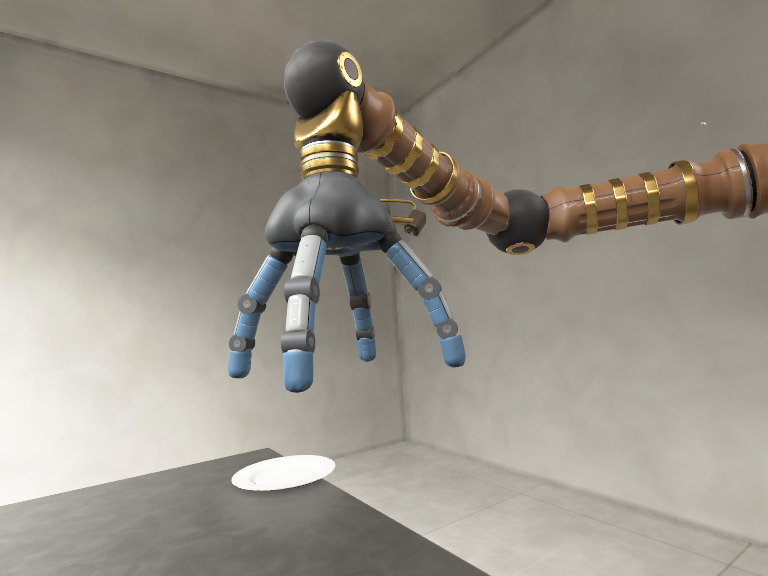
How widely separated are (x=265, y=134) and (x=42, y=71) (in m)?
1.70

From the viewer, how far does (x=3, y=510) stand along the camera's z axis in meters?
1.00

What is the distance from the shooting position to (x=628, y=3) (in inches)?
105.20

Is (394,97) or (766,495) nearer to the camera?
(766,495)

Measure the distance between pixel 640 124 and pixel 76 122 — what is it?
400.9cm

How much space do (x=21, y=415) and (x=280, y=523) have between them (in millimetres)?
3084

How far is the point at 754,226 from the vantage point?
7.100 feet

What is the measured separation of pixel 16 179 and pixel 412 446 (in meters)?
4.01

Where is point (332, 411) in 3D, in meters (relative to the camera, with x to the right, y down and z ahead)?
(-0.506, 1.213, 4.163)

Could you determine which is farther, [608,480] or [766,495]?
[608,480]

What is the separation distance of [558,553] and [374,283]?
297.8 centimetres

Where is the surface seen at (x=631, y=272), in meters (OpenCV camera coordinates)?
(1.554, -0.097, 2.663)

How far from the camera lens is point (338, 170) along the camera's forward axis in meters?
0.41

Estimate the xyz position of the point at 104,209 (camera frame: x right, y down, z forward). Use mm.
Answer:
(-2173, -610, 3296)

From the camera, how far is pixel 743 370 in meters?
2.20

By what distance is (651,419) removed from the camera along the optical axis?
256.9cm

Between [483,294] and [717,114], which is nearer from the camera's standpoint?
[717,114]

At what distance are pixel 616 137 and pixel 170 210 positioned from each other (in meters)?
3.41

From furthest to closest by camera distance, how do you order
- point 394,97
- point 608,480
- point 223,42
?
point 394,97 → point 223,42 → point 608,480

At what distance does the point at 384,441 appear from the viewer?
4451 mm

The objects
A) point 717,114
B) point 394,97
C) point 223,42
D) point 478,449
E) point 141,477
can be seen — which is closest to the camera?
point 141,477

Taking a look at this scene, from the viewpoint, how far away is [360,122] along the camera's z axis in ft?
1.40

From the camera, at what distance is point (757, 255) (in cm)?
215.5
